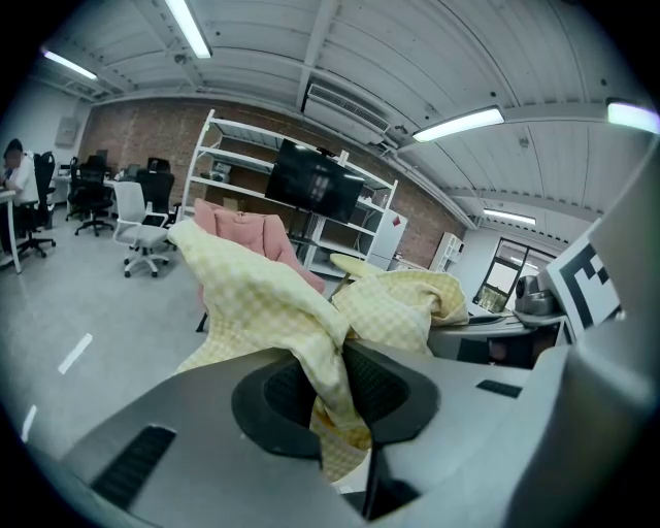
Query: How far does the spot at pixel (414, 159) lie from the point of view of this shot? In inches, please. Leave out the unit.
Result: 108
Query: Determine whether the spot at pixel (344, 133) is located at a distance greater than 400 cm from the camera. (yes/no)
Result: no
